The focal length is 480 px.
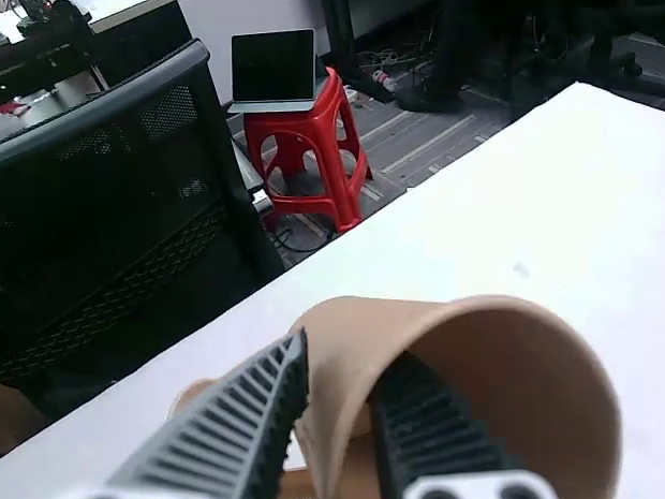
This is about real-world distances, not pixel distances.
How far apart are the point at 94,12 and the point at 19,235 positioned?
0.99m

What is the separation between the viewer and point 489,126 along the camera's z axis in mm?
1879

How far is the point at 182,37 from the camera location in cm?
152.2

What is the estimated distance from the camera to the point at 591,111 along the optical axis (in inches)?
23.62

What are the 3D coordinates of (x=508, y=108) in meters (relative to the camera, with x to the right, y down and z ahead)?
(0.701, -0.558, 1.928)

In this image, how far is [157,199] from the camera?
0.62 metres

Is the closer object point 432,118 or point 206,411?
point 206,411

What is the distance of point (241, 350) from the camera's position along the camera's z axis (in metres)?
0.45

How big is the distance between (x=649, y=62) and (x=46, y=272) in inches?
79.62

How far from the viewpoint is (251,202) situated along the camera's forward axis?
2.503ft

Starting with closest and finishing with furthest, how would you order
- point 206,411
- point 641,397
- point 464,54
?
1. point 206,411
2. point 641,397
3. point 464,54

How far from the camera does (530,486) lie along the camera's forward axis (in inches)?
2.98

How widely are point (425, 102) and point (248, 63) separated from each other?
92.1 centimetres

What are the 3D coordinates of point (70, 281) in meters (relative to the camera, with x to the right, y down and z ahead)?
(-0.332, 0.041, 0.618)

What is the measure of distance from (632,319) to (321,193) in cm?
132.7

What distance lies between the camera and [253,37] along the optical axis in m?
1.33

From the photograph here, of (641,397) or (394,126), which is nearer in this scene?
(641,397)
